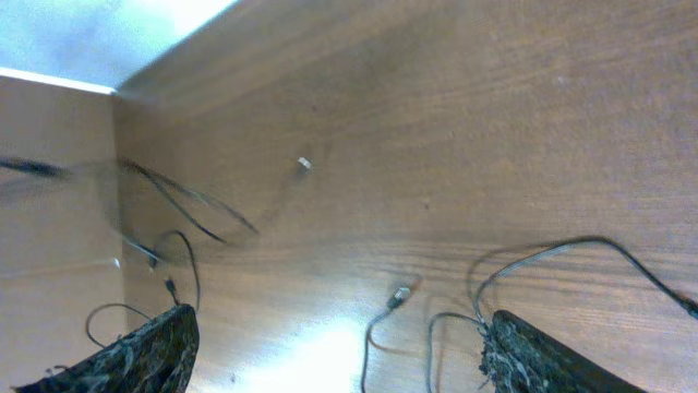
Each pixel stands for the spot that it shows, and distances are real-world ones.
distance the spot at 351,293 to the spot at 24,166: 77.5 cm.
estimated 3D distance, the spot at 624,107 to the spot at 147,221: 83.0 cm.
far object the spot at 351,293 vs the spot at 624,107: The spot at 351,293.
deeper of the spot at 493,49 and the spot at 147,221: The spot at 147,221.
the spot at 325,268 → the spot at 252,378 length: 25.0 cm.
